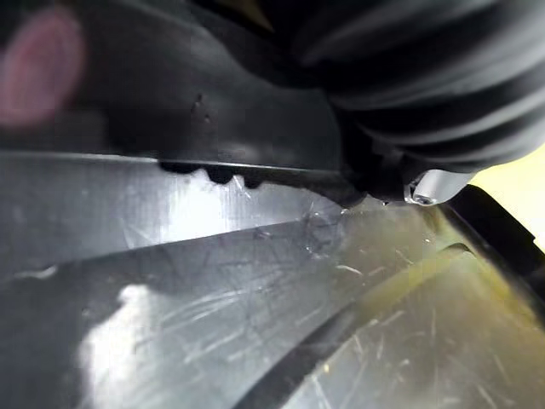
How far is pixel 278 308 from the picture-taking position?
84 mm

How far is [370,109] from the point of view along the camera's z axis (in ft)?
0.27

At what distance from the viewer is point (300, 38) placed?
7.4 centimetres

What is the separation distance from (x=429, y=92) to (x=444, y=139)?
16 mm

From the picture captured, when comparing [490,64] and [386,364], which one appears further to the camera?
[386,364]

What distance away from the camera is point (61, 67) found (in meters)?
0.06

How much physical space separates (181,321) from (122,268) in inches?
0.81

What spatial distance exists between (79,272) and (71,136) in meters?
0.03

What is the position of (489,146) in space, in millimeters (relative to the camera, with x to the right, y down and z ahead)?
(60, -21, 77)

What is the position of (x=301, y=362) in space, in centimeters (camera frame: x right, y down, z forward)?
(0.6, 4.0, 7.4)

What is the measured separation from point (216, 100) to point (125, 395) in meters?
0.08

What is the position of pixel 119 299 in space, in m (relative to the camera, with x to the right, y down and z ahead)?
(-0.038, 0.019, 0.065)

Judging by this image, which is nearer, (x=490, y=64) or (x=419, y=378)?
(x=490, y=64)

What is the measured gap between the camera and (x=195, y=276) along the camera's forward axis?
7.7cm

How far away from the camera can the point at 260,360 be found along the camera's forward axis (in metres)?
0.07

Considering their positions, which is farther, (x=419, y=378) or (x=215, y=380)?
(x=419, y=378)

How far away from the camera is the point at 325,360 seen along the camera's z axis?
7.8cm

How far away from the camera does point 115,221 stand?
0.07m

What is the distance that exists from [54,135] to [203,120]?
36 mm

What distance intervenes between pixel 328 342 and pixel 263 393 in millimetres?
25

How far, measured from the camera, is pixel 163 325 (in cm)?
6.6
